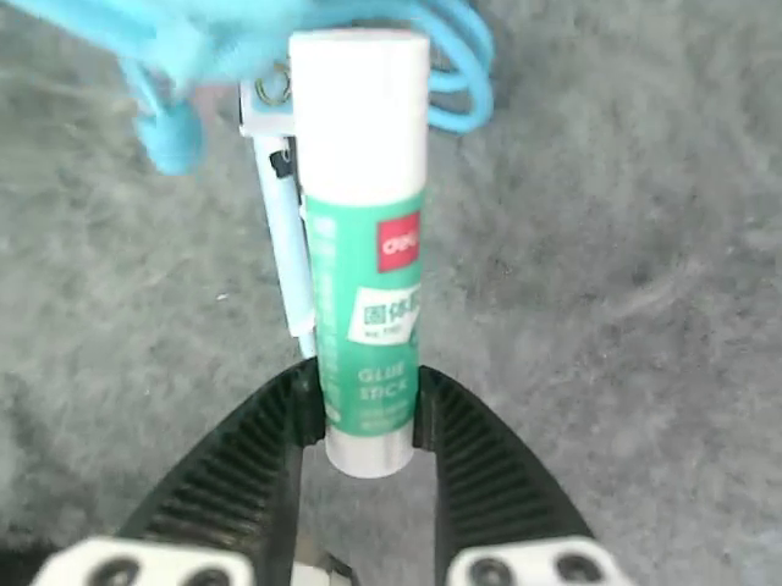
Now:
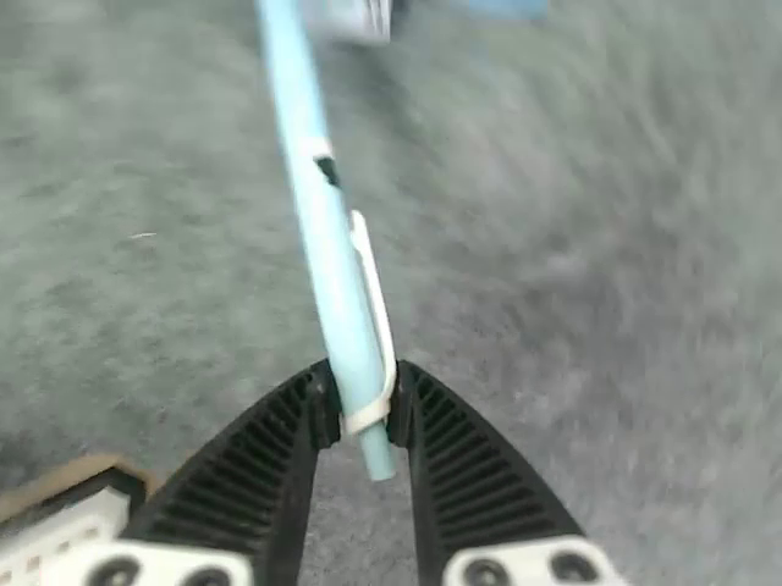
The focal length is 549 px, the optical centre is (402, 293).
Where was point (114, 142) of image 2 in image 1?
[190, 212]
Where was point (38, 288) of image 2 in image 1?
[137, 348]
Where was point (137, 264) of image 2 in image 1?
[221, 322]
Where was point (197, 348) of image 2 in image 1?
hidden
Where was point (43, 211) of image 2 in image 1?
[134, 280]
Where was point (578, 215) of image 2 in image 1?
[661, 245]
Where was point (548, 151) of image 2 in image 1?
[626, 182]
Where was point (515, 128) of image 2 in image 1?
[589, 161]
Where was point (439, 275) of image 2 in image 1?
[511, 315]
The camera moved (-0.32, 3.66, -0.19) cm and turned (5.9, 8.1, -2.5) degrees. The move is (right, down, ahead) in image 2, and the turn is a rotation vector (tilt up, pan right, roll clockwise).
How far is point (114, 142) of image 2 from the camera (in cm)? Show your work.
Match in image 1: (190, 212)
Lens distortion: small
With the camera's turn undone = (190, 212) rotated by (-5.9, -8.1, 2.5) degrees = (101, 254)
Disparity in y = 254 - 142 = 112 px
Pixels from centre = 254 - 293 = -39 px
Depth = (focal length * move down - pixels from centre * move ahead) / disparity = (549 * 3.66 - (-39) * (-0.19)) / 112 = (2009.34 - 7.41) / 112 = 2001.93 / 112 = 17.9 cm
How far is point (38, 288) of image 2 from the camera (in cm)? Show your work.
Match in image 1: (137, 348)
Lens distortion: small
With the camera's turn undone = (137, 348) rotated by (-5.9, -8.1, 2.5) degrees = (25, 399)
Disparity in y = 399 - 288 = 111 px
Pixels from centre = 399 - 293 = 106 px
Depth = (focal length * move down - pixels from centre * move ahead) / disparity = (549 * 3.66 - 106 * (-0.19)) / 111 = (2009.34 - (-20.14)) / 111 = 2029.48 / 111 = 18.3 cm
